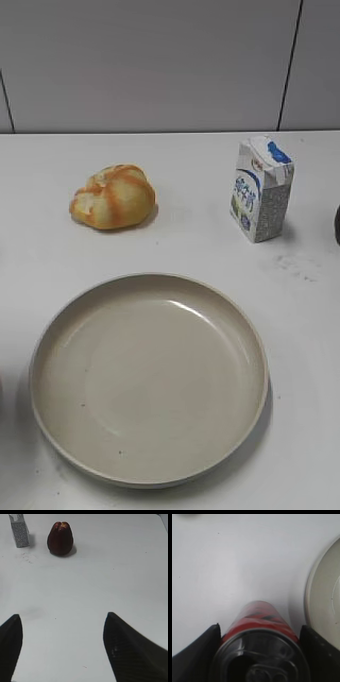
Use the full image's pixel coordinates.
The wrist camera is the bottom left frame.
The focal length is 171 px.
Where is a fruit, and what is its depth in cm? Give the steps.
Position in the image: (60, 538)
Edges: (60, 521), (60, 556)
Apparent size = 556 − 521 = 35 px
True size ≈ 9.4 cm
Depth = focal length × true size ÷ apparent size = 171 × 9.4 ÷ 35 = 45.9 cm
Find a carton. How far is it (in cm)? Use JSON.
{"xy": [19, 529], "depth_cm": 49.3}
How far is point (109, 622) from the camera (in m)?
0.112
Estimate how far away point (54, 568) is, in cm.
48.4
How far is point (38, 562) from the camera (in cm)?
50.1
